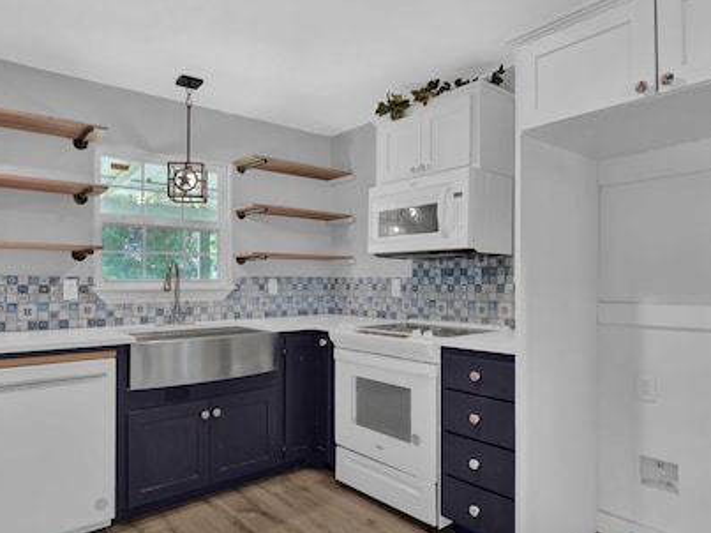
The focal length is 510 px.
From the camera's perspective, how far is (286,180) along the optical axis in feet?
13.0

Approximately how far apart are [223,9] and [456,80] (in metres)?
1.39

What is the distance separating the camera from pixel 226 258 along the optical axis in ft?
11.7

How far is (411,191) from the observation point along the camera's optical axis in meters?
2.94

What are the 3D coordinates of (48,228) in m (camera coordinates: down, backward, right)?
(-0.21, -2.83, -1.73)

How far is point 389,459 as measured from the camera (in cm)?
265

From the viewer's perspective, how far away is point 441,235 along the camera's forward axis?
2740 millimetres

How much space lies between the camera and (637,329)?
243 centimetres

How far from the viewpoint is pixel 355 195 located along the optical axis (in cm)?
403

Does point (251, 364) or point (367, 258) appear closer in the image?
point (251, 364)

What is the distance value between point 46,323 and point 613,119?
9.55 ft

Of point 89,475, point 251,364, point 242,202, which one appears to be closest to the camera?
point 89,475

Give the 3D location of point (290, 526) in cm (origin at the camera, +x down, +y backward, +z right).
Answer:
(129, -245, -33)

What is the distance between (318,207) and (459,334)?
1.80 meters

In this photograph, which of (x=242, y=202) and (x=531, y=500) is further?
(x=242, y=202)

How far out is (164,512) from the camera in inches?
101

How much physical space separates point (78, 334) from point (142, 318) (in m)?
0.60

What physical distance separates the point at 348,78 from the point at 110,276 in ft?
6.11

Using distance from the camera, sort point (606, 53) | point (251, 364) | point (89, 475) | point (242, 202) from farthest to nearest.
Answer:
point (242, 202) → point (251, 364) → point (89, 475) → point (606, 53)

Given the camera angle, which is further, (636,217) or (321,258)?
(321,258)

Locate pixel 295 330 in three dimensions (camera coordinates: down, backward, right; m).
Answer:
(0.40, -3.15, -0.38)

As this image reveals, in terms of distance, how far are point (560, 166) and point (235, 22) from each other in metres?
1.61

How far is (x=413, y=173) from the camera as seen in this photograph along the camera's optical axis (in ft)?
9.78
